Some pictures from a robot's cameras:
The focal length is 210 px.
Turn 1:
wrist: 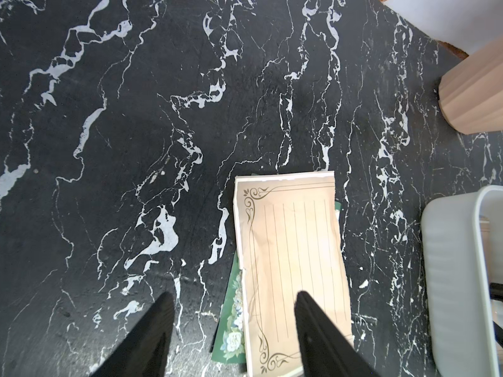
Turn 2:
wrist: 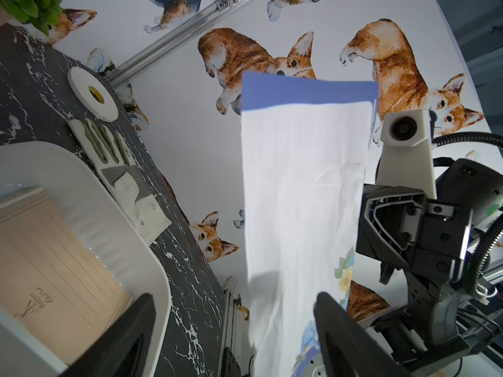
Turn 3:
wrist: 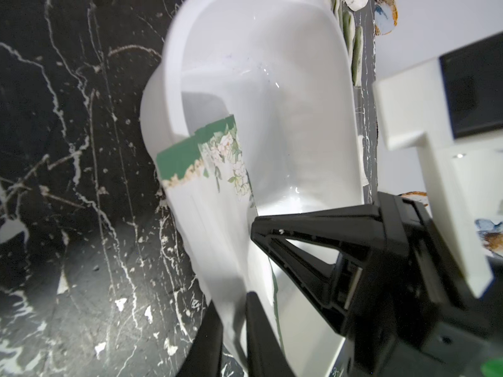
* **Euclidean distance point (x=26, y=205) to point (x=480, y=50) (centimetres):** 17.7
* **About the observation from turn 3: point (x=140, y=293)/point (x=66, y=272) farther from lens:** point (x=140, y=293)
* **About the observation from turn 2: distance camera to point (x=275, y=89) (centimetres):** 8.0
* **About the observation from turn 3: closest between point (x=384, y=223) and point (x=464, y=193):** point (x=464, y=193)
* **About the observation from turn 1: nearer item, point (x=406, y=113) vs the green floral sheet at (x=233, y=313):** green floral sheet at (x=233, y=313)
